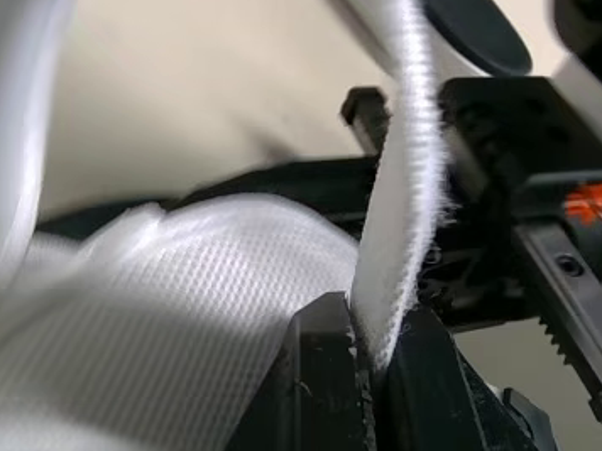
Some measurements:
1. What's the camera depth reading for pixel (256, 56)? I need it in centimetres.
approximately 26.1 centimeters
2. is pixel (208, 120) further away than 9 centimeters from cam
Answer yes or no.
yes
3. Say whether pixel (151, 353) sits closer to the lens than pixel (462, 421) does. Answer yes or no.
no
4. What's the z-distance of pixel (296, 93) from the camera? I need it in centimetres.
approximately 26.2 centimeters
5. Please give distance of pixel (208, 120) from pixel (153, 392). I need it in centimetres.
approximately 14.6 centimeters
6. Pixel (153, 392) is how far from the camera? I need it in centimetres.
approximately 9.1 centimeters
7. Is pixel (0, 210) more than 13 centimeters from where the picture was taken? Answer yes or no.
no
